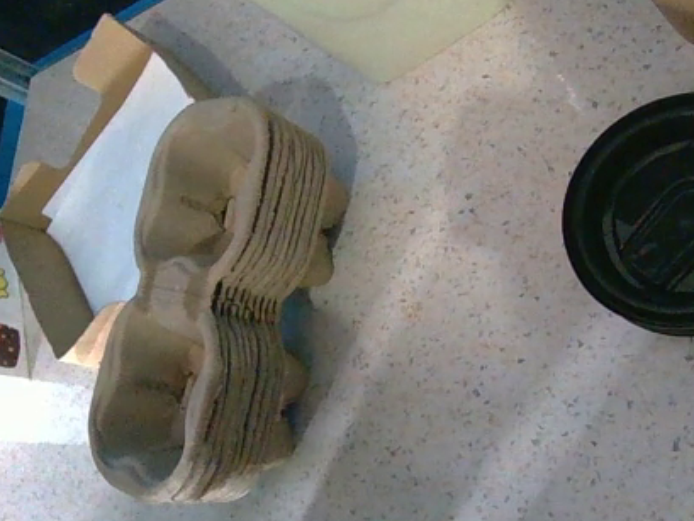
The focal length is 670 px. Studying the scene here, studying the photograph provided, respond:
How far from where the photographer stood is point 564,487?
0.277 m

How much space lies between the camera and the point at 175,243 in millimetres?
401

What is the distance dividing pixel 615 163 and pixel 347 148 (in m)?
0.203

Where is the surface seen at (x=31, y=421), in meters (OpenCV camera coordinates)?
(-0.282, 0.146, 0.616)

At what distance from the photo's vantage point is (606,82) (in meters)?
0.319

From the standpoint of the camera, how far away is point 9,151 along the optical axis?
2.768 ft

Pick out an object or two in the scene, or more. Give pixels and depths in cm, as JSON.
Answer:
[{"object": "stacked cardboard carriers", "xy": [214, 316], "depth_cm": 33.9}]

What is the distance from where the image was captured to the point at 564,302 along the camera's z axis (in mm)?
302

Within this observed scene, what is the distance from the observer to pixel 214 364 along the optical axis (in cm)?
32.4

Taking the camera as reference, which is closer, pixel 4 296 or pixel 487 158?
pixel 487 158

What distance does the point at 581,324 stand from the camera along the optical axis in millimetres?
293

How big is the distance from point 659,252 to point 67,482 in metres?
0.495

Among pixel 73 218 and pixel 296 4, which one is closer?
pixel 296 4

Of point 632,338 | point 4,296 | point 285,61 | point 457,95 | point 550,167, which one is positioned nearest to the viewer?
point 632,338

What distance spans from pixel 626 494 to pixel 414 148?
223 millimetres

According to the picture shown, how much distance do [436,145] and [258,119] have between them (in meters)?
0.101

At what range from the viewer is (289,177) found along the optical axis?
1.143ft

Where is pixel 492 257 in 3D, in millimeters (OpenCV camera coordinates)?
(75, -2, 335)
